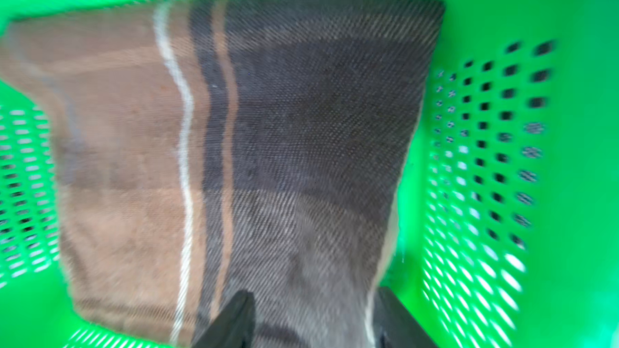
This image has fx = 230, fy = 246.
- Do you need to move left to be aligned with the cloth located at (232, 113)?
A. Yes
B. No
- A. Yes
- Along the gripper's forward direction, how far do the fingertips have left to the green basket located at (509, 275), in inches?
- 0.3 in
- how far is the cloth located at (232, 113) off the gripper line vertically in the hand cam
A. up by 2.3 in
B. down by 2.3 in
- A. up by 2.3 in
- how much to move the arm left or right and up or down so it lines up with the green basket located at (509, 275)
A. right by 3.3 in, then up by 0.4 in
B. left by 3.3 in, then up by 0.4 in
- A. right by 3.3 in, then up by 0.4 in
